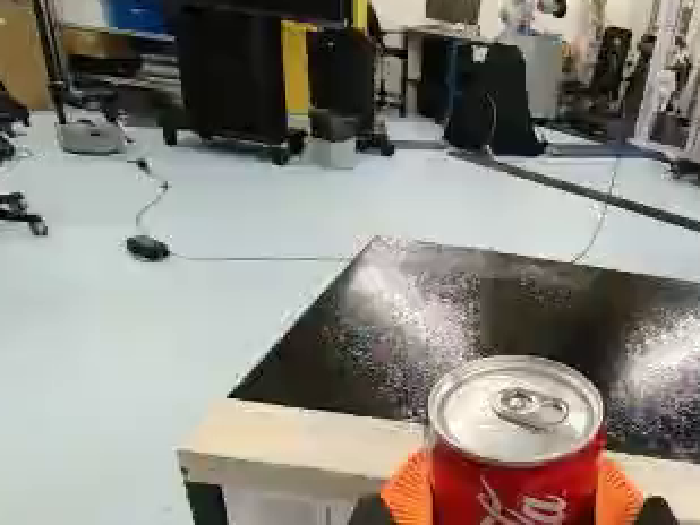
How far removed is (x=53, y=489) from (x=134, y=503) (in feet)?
0.61

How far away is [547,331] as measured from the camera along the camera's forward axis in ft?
1.44

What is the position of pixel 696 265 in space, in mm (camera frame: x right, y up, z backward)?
(2081, 44, -2992)

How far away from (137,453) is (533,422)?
1.52 metres

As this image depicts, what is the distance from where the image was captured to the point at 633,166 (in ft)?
18.86

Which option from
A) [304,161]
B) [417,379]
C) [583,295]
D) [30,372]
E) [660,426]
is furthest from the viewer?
[304,161]

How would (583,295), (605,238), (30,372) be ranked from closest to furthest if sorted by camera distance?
(583,295) < (30,372) < (605,238)

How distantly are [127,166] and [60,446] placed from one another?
9.597 feet

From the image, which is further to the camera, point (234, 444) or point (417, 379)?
point (417, 379)

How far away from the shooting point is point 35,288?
242.4 centimetres

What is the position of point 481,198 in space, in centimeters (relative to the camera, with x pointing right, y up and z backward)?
(96.9, 49.4, -415.6)

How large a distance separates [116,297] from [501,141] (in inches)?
170.54

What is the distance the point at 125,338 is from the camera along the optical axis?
81.40 inches

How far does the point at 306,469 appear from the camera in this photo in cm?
29.1

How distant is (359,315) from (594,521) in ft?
1.08

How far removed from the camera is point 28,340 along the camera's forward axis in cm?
204.8

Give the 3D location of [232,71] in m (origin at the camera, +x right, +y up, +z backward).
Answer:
(-0.706, 1.230, -4.404)

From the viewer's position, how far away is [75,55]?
569.2cm

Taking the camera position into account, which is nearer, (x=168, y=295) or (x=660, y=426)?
(x=660, y=426)

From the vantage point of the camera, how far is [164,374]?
185.0 centimetres

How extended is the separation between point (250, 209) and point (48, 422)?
6.571 feet

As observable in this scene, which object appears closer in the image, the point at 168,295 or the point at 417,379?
the point at 417,379

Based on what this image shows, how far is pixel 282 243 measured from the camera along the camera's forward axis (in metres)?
3.00
